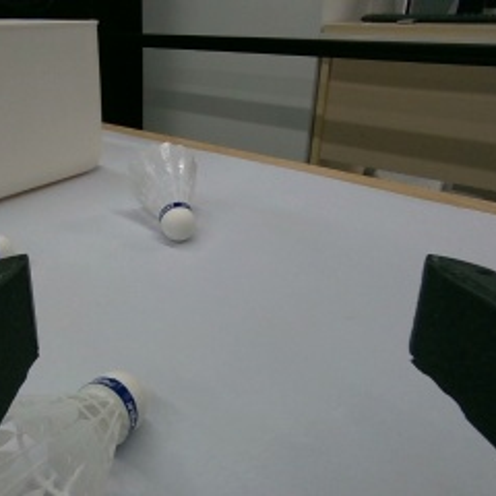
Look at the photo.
Is the pixel column number of the white shuttlecock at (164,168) higher than that of the image's centre column? Answer in JSON.
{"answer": "no"}
Which way, left or right, should the robot turn its wrist to bring the white shuttlecock to the middle of the picture? Answer in JSON.
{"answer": "left"}
